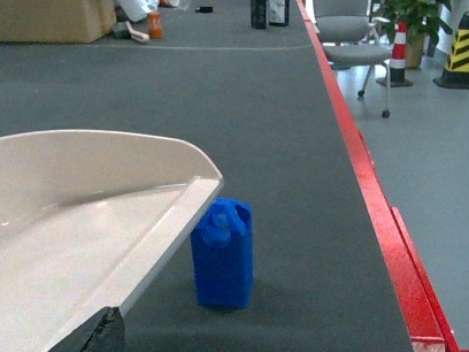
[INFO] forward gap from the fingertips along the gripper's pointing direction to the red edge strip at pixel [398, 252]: 32.6 cm.
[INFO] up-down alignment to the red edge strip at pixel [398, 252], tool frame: Down by 22.1 cm.
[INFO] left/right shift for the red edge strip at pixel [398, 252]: Right by 12.5 cm.
